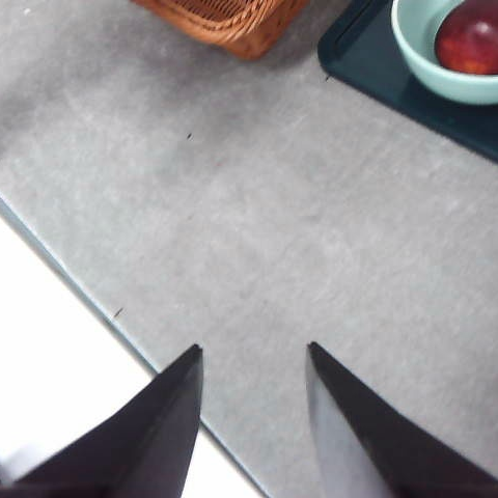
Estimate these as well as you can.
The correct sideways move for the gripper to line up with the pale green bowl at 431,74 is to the right.
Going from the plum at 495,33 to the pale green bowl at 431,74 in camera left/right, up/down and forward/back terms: 4cm to the left, 2cm down and 0cm forward.
